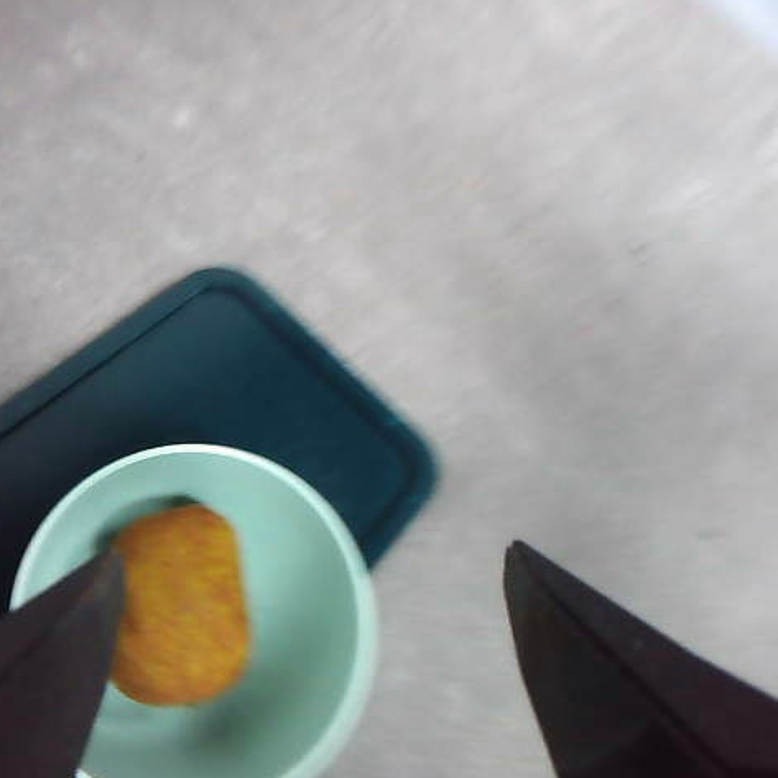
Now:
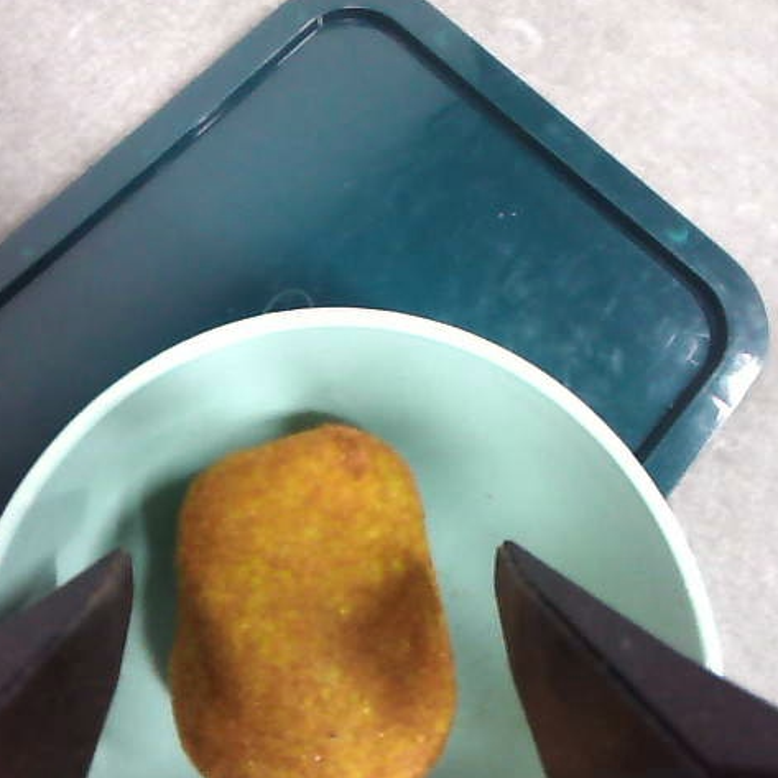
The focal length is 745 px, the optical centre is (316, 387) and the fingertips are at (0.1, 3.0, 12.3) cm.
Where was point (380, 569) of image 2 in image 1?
[216, 571]
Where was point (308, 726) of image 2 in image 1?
[174, 644]
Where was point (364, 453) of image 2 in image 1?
[211, 517]
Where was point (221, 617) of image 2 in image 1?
[133, 589]
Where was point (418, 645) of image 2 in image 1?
[232, 609]
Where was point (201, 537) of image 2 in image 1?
[128, 551]
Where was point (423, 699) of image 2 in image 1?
[232, 634]
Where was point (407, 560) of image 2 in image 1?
[230, 569]
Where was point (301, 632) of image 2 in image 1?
[174, 598]
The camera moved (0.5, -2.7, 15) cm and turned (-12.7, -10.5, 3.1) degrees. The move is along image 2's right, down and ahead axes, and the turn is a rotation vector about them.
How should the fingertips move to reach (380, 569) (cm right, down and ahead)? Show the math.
In image 1: (216, 571)
Lens distortion: small
Without the rotation = (216, 571) rotated by (12.7, 10.5, -3.1) degrees = (360, 403)
Shift in y = 403 - 569 = -166 px
Pixels from centre = 403 - 387 = 16 px
Depth = (focal length * move down - pixels from centre * move ahead) / shift = (745 * (-2.7) - 16 * 15) / (-166) = (-2011.5 - 240) / (-166) = -2251.5 / (-166) = 13.6 cm
Right of the camera = (x - centre x) * depth / focal length = (380 - 316) * 13.6 / 745 = 1.2 cm
Down from the camera = (y - centre y) * depth / focal length = (569 - 387) * 13.6 / 745 = 3.3 cm
From the fingertips = (right, down, depth) - fingertips = (1.2, 3.3, 13.6) - (0.1, 3.0, 12.3) = (1.1, 0.3, 1.3) cm
Between the fingers? maybe
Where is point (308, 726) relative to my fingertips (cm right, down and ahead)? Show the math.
In image 1: (174, 644)
Lens distortion: small
Without the rotation = (174, 644) rotated by (12.7, 10.5, -3.1) degrees = (325, 470)
Shift in y = 470 - 726 = -256 px
Pixels from centre = 470 - 387 = 83 px
Depth = (focal length * move down - pixels from centre * move ahead) / shift = (745 * (-2.7) - 83 * 15) / (-256) = (-2011.5 - 1245) / (-256) = -3256.5 / (-256) = 12.7 cm
Right of the camera = (x - centre x) * depth / focal length = (308 - 316) * 12.7 / 745 = -0.1 cm
Down from the camera = (y - centre y) * depth / focal length = (726 - 387) * 12.7 / 745 = 5.8 cm
From the fingertips = (right, down, depth) - fingertips = (-0.1, 5.8, 12.7) - (0.1, 3.0, 12.3) = (-0.2, 2.8, 0.4) cm
Between the fingers? no
